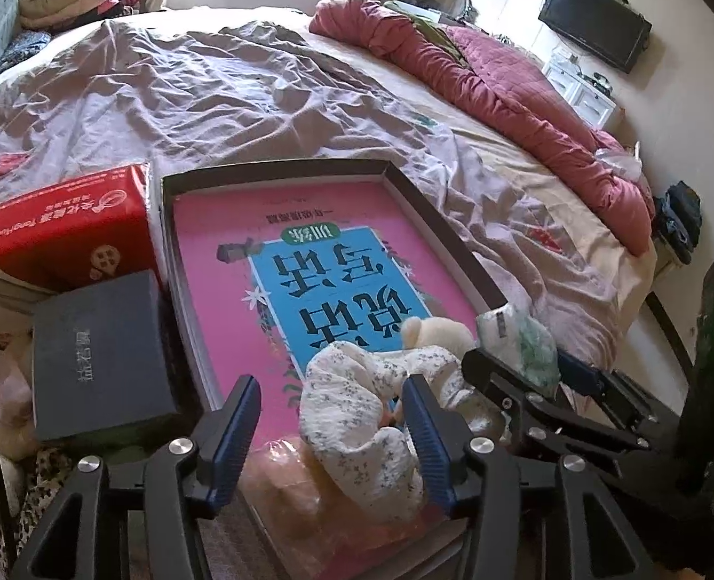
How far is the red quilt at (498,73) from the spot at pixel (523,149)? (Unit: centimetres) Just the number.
27.7
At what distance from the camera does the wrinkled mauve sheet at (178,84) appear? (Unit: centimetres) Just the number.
38.3
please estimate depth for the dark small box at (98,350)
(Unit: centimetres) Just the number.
10.8
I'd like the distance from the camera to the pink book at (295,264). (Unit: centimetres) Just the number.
23.5
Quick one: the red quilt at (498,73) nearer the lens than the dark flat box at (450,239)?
nope
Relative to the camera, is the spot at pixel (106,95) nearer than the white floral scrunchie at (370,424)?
nope
